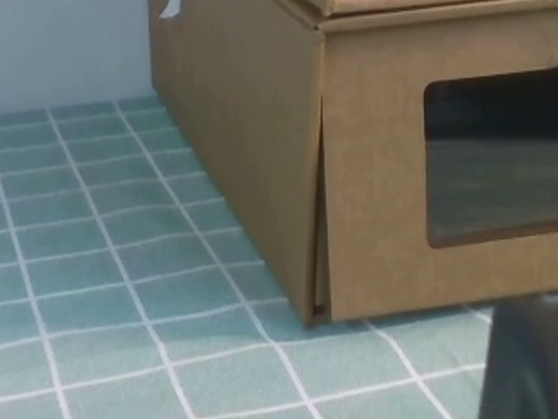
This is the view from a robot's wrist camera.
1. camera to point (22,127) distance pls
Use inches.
29.1 inches
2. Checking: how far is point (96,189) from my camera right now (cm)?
64.6 centimetres
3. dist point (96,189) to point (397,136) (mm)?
234 millimetres
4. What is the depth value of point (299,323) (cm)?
51.3 centimetres
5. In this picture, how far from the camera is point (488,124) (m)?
0.490 metres
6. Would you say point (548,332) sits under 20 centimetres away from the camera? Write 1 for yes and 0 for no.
1
